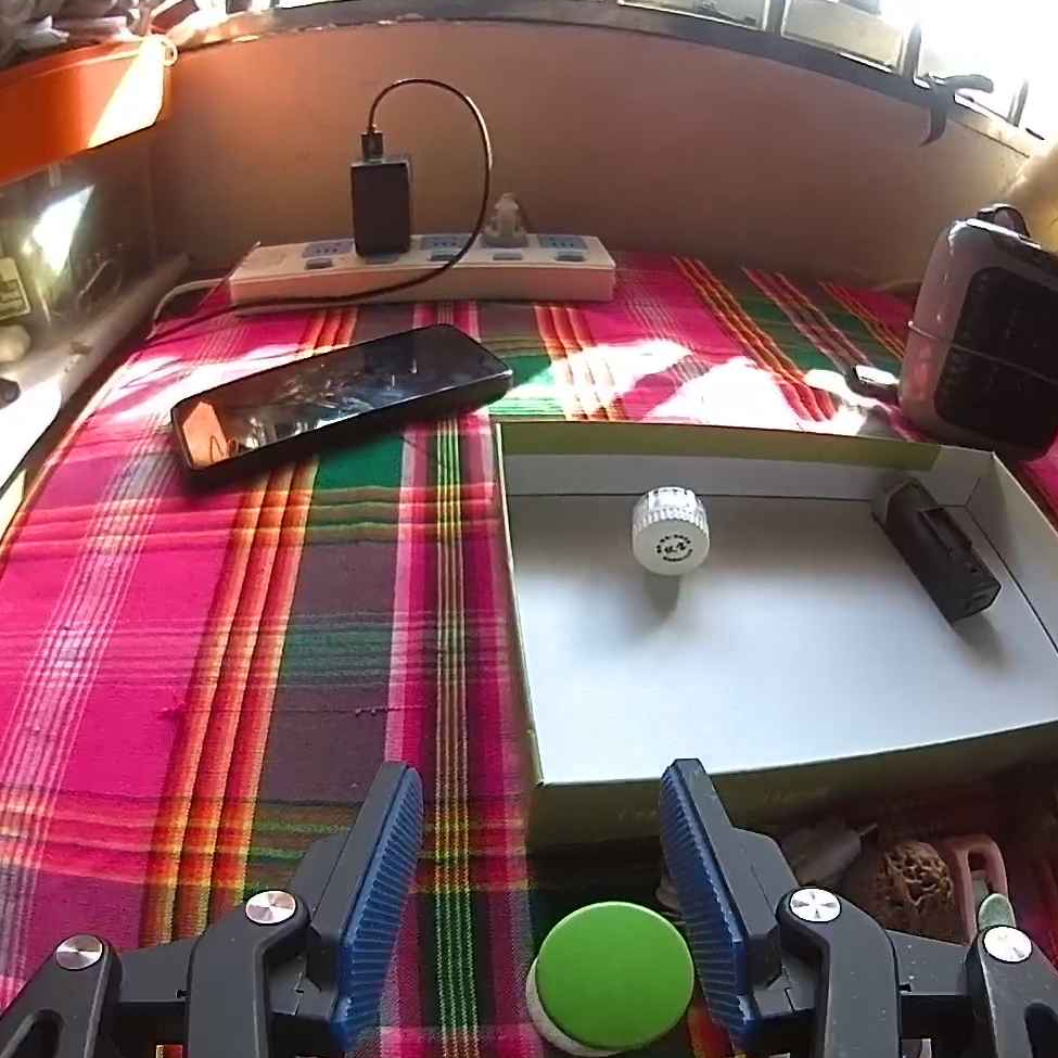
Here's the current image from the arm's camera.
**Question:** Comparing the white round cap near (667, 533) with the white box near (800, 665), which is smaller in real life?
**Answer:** the white round cap

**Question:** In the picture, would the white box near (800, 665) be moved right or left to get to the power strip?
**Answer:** left

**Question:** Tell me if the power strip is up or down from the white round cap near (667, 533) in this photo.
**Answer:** up

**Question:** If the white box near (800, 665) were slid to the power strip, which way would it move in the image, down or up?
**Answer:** up

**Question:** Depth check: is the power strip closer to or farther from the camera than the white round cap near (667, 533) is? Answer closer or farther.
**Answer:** farther

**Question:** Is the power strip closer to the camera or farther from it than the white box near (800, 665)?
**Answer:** farther

